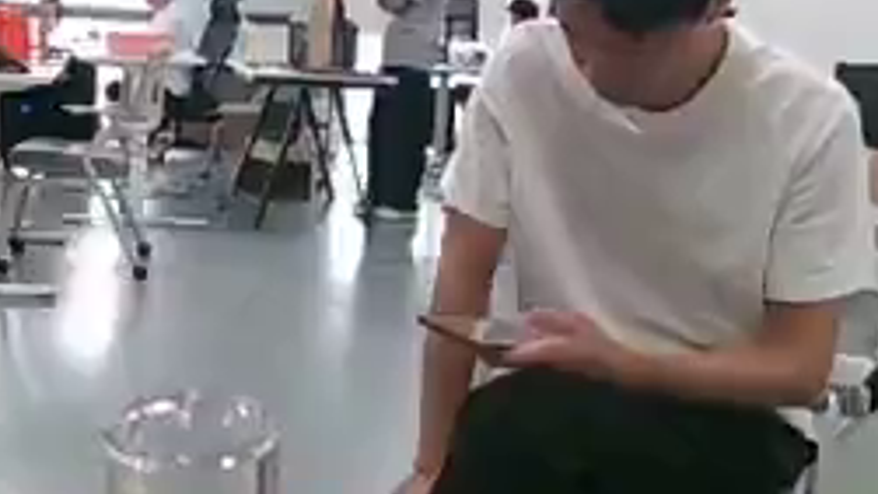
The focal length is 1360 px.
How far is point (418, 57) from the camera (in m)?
6.072
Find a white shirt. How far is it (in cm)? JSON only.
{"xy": [662, 222], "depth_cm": 145.1}
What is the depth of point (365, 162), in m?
6.411
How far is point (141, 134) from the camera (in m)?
5.530
